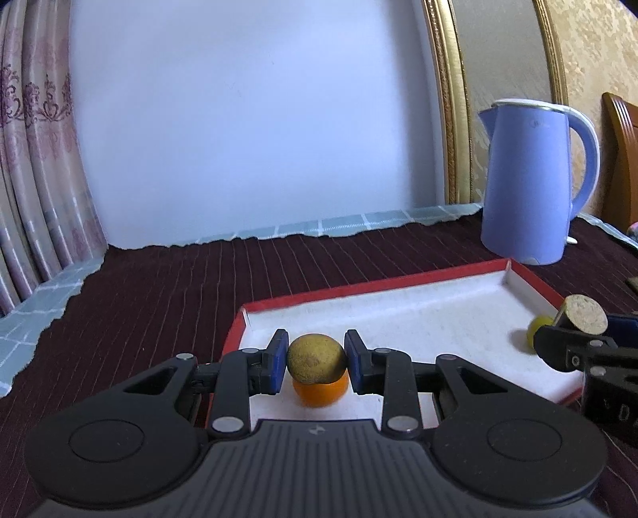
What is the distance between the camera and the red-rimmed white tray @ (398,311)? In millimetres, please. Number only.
302

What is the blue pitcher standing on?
The blue pitcher is standing on a dark cloth.

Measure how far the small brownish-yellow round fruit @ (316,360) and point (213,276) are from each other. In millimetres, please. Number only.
349

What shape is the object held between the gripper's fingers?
Round, like a ball

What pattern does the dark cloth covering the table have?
It has thin, light-coloured stripes.

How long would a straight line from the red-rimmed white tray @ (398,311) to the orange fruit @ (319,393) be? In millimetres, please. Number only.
140

